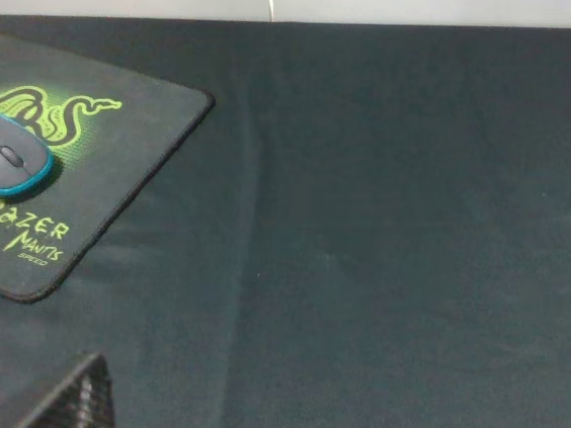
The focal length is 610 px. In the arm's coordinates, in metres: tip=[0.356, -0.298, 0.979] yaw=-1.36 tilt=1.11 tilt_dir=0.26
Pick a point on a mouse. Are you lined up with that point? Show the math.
Mouse: at (25, 156)
Where the gripper would land if it went straight down: below the picture
Error right in the picture: about -0.253 m
Error up in the picture: about 0.306 m
Picture right, in the arm's axes = (cos(yaw), sin(yaw)) = (cos(-1.36), sin(-1.36)) = (0.209, -0.978)
Picture up, in the arm's axes = (-sin(yaw), cos(yaw)) = (0.978, 0.209)
Move = error right * picture right + error up * picture up = -0.253 * (0.209, -0.978) + 0.306 * (0.978, 0.209) = (0.246, 0.311) m
Goal = tip + move = (0.356, -0.298) + (0.246, 0.311) = (0.602, 0.013) m
Distance to move = sqrt(0.246^2 + 0.311^2) = 0.397 m
Lined up (within 0.02 m)? 0.397 >= 0.02, so no
